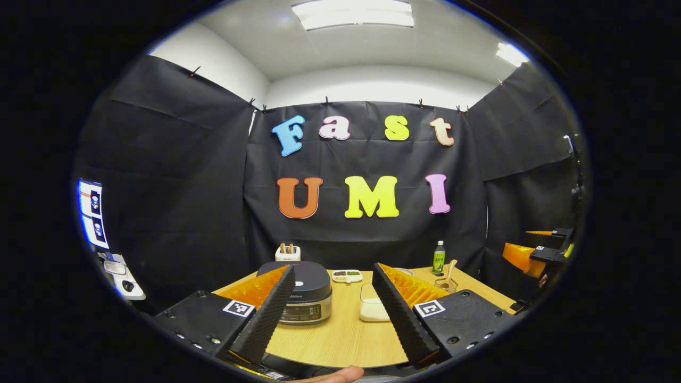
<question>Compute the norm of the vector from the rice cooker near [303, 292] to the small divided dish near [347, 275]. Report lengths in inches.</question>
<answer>Roughly 20.3 inches in a straight line.</answer>
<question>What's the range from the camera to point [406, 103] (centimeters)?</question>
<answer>Close to 112.1 centimeters.</answer>
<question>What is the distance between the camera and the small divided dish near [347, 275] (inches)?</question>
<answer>It's roughly 30.7 inches from the lens.</answer>
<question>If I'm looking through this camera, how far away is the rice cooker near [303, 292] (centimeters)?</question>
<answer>That's 32.9 centimeters.</answer>
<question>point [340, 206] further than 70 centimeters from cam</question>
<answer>yes</answer>
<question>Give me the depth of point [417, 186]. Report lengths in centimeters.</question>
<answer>Maybe 100.9 centimeters.</answer>
